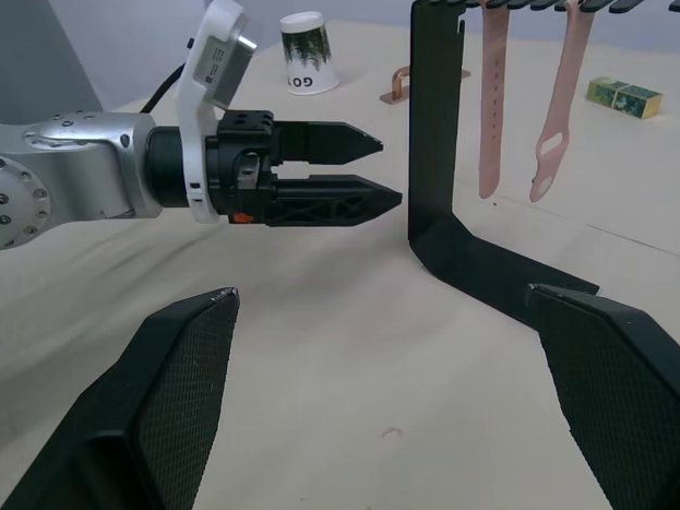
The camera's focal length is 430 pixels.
Q1. Camera distance of pixel (313, 76)?
A: 1.08 metres
B: 0.58 metres
A1. B

Q2. How far is pixel (23, 304) from me, looking through this camera?
A: 0.23 metres
B: 0.34 metres
C: 0.16 metres
D: 0.11 metres
A2. B

Q3. I'm checking: pixel (174, 482) further than 0.099 metres from the camera?
A: No
B: Yes
A3. A

Q4. I'd like to know which is nearer the camera: pixel (645, 496) or pixel (58, 293).
A: pixel (645, 496)
B: pixel (58, 293)
A4. A

Q5. What depth does the camera see pixel (117, 249) at?
A: 0.80 metres
B: 0.38 metres
A5. B

Q6. Find the distance between pixel (117, 249) and pixel (174, 482).
A: 0.36 metres
B: 0.25 metres
C: 0.17 metres
D: 0.52 metres
A6. A

